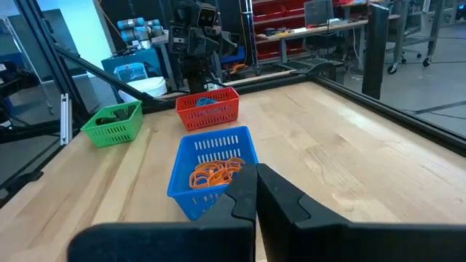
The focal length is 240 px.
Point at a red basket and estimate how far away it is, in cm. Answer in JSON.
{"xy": [206, 116], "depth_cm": 55.0}
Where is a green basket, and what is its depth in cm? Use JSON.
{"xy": [115, 133], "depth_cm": 54.7}
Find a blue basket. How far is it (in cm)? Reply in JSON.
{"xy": [219, 145], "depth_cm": 40.9}
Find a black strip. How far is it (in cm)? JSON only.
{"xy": [448, 139], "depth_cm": 35.3}
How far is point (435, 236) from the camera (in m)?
0.035
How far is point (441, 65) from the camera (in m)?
3.222
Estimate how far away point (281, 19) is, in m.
3.735
